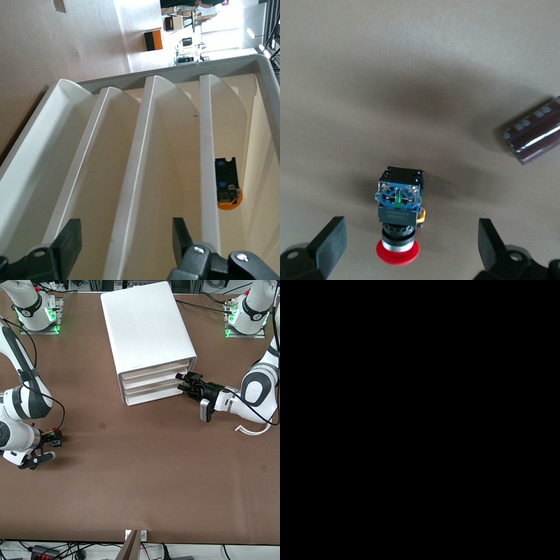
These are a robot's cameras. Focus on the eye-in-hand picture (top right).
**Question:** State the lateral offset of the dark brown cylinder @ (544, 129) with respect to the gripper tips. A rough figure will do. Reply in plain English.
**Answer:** Close to 9cm to the right.

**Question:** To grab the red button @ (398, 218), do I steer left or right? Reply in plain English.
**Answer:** From what I can see, left.

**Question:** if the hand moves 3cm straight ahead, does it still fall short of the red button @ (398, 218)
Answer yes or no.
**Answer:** No

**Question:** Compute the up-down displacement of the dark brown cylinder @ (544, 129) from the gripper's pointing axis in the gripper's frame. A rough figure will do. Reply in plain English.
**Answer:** About 7cm up.

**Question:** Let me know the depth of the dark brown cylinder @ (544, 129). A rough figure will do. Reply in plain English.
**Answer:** That's 16cm.

